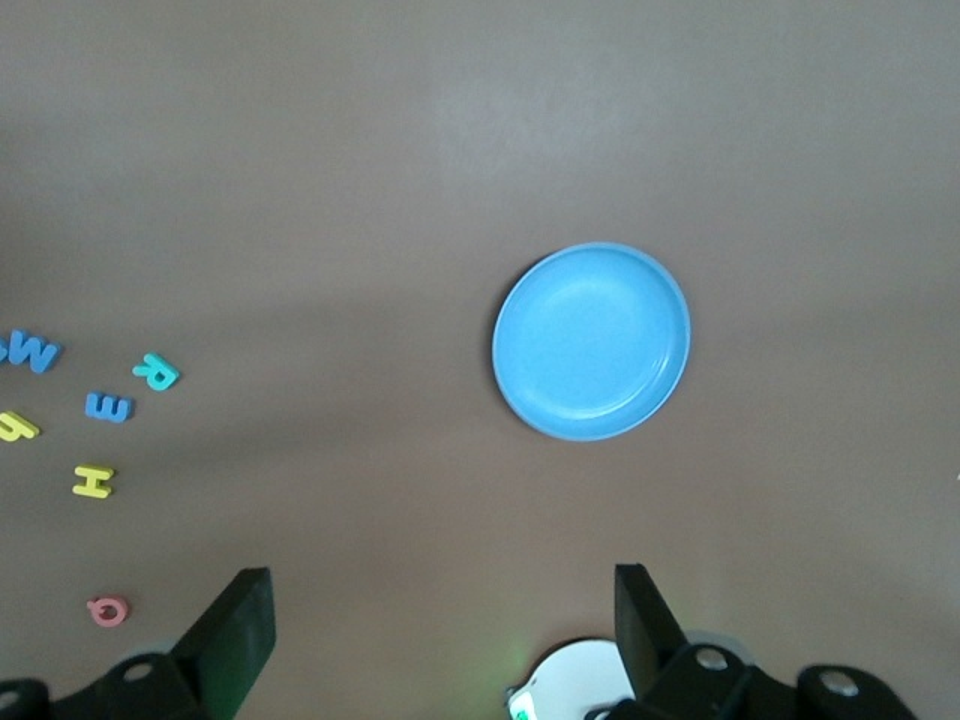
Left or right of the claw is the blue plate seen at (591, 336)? Right
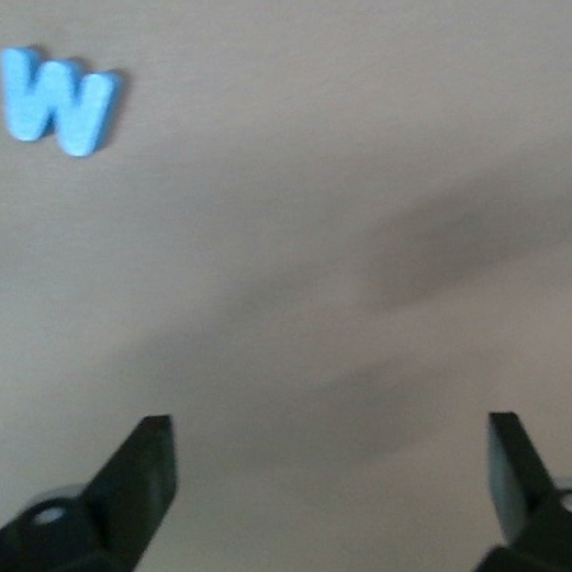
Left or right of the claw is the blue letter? Left
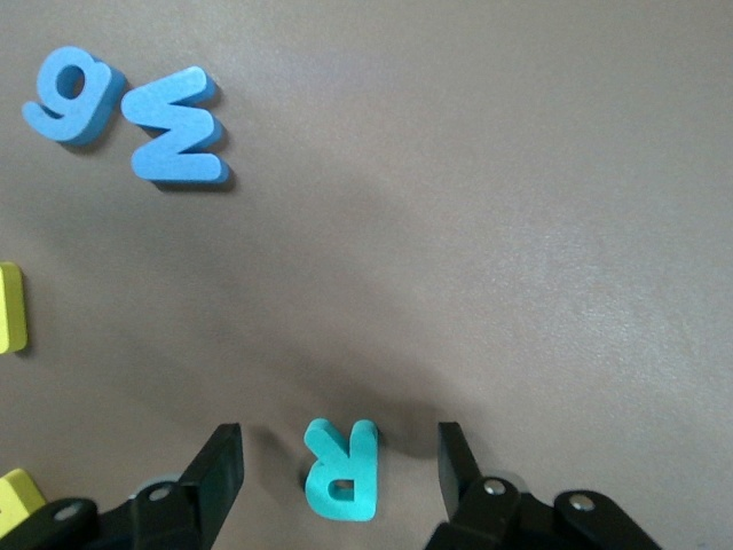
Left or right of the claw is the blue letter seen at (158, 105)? Left
